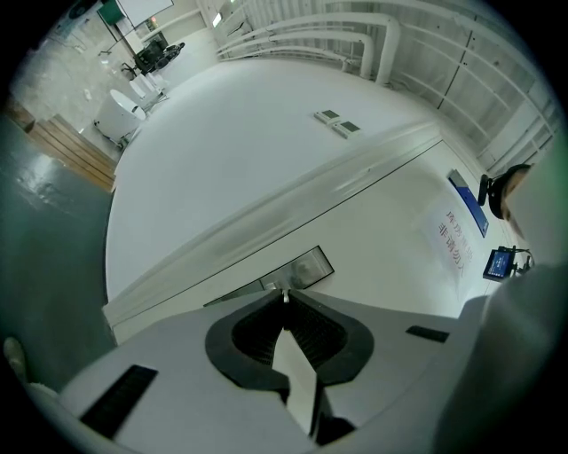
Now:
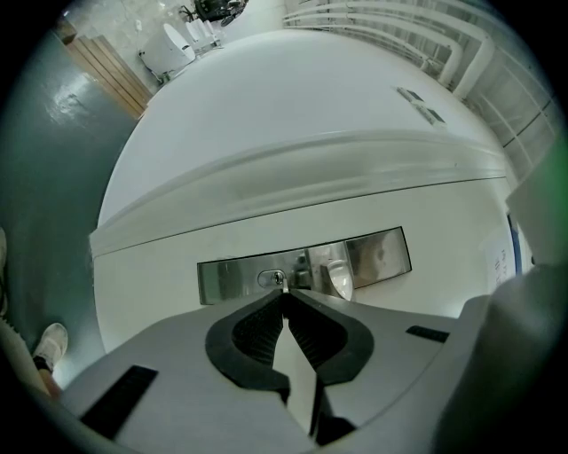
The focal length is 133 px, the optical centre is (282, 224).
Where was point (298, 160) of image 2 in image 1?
[245, 223]
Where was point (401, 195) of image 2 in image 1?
[320, 220]
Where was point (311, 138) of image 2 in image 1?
[250, 206]
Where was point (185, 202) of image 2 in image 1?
[187, 266]
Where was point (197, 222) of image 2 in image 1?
[198, 277]
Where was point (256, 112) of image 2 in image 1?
[212, 186]
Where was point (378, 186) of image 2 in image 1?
[301, 221]
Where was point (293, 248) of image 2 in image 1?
[257, 278]
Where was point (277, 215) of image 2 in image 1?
[244, 261]
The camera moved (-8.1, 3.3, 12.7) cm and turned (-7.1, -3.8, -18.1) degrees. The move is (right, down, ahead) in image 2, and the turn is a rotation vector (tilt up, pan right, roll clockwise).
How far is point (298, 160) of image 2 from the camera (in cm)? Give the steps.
In image 1: (245, 223)
Lens distortion: small
Corrected for the turn = (245, 223) rotated by (7.1, 3.8, 18.1) degrees = (258, 197)
Disparity in x = 258 - 298 = -40 px
Pixels from centre = 258 - 282 = -24 px
Depth = (focal length * move right - pixels from centre * move ahead) / disparity = (133 * (-8.1) - (-24) * 12.7) / (-40) = (-1077.3 - (-304.8)) / (-40) = -772.5 / (-40) = 19.3 cm
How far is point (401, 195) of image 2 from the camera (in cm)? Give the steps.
In image 1: (320, 220)
Lens distortion: too large to triangulate
Depth by eye: about 17.4 cm
